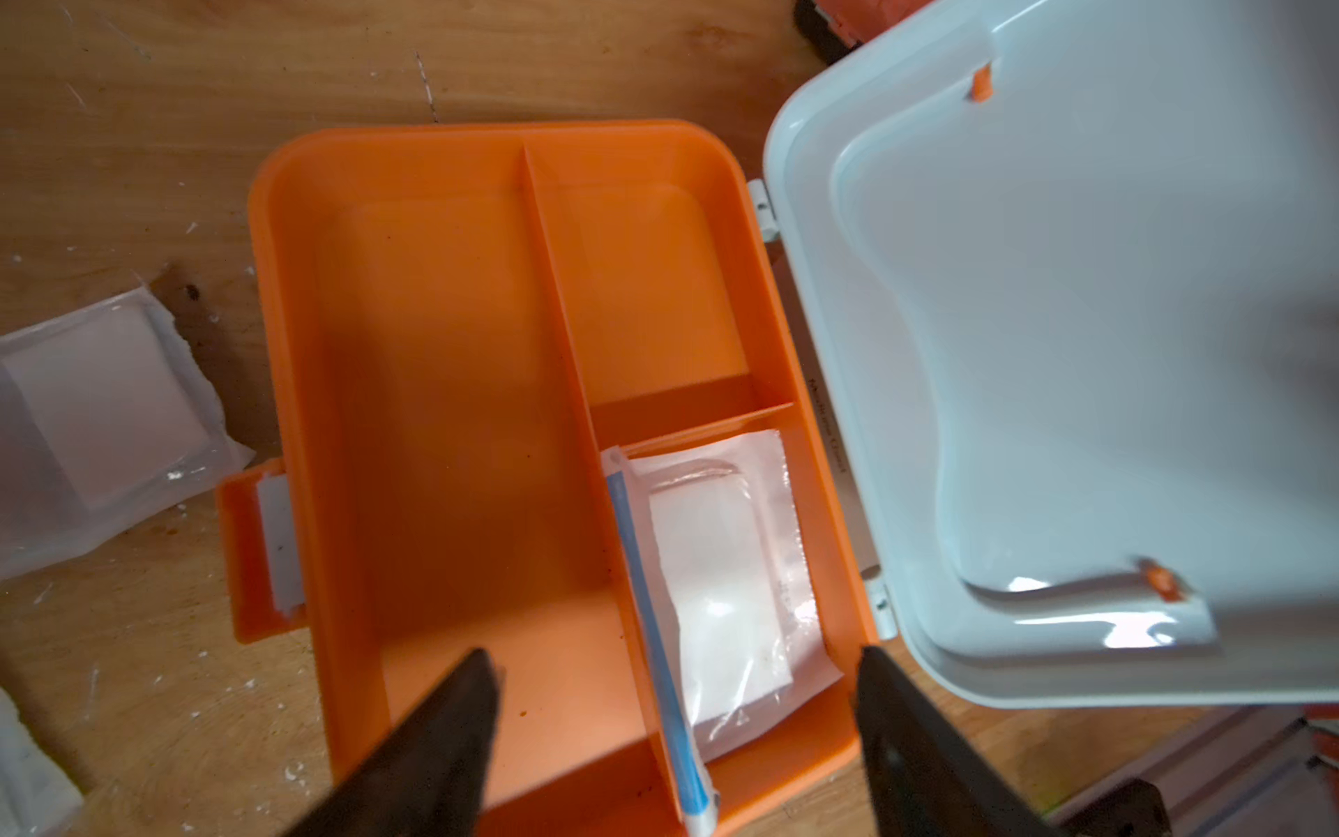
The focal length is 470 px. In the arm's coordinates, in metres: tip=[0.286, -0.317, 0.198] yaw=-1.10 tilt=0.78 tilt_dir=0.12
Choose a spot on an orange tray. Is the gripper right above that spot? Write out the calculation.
Orange tray: at (435, 406)
Where the gripper would land: (611, 617)
Offset right in the image ≈ -0.062 m
Offset up in the image ≈ 0.064 m
Image right, in the arm's axes = (cos(yaw), sin(yaw)) = (cos(-1.10), sin(-1.10)) = (0.454, -0.891)
Image up, in the arm's axes = (-sin(yaw), cos(yaw)) = (0.891, 0.454)
Move = offset right * image right + offset up * image up = -0.062 * (0.454, -0.891) + 0.064 * (0.891, 0.454) = (0.029, 0.084) m
Goal = tip + move = (0.286, -0.317) + (0.029, 0.084) = (0.315, -0.233) m
Length of the move = sqrt(0.029^2 + 0.084^2) = 0.089 m
Lined up (within 0.02 m)? 0.089 >= 0.02, so no
